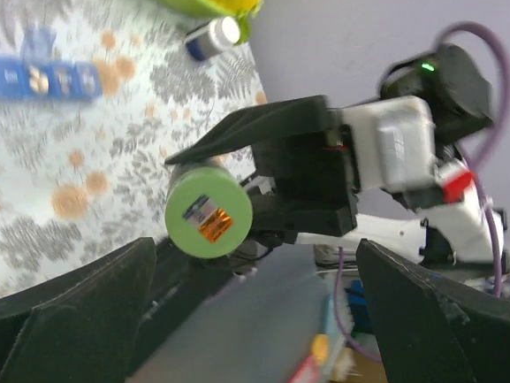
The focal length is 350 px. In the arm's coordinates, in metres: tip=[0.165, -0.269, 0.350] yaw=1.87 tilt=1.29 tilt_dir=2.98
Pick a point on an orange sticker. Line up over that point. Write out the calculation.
Orange sticker: pixel (211, 218)
Where the gripper would land: left of the picture
Error right in the picture ≈ 0.024 m
Error up in the picture ≈ 0.017 m
Picture right, in the arm's axes = (cos(yaw), sin(yaw)) = (cos(1.87), sin(1.87)) = (-0.295, 0.956)
Picture up, in the arm's axes = (-sin(yaw), cos(yaw)) = (-0.956, -0.295)
Move = error right * picture right + error up * picture up = 0.024 * (-0.295, 0.956) + 0.017 * (-0.956, -0.295) = (-0.023, 0.018) m
New position = tip + move = (0.165, -0.269) + (-0.023, 0.018) = (0.142, -0.251) m
Distance to move = sqrt((-0.023)^2 + 0.018^2) = 0.029 m
Lined up before the move (within 0.02 m)? 0.029 >= 0.02, so no
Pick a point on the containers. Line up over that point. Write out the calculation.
Containers: pixel (41, 78)
Where the gripper would land: left of the picture
Error right in the picture ≈ 0.033 m
Error up in the picture ≈ 0.190 m
Picture right, in the arm's axes = (cos(yaw), sin(yaw)) = (cos(1.87), sin(1.87)) = (-0.295, 0.956)
Picture up, in the arm's axes = (-sin(yaw), cos(yaw)) = (-0.956, -0.295)
Move = error right * picture right + error up * picture up = 0.033 * (-0.295, 0.956) + 0.190 * (-0.956, -0.295) = (-0.191, -0.025) m
New position = tip + move = (0.165, -0.269) + (-0.191, -0.025) = (-0.026, -0.294) m
Distance to move = sqrt((-0.191)^2 + (-0.025)^2) = 0.193 m
Lined up before the move (within 0.02 m)? 0.193 >= 0.02, so no
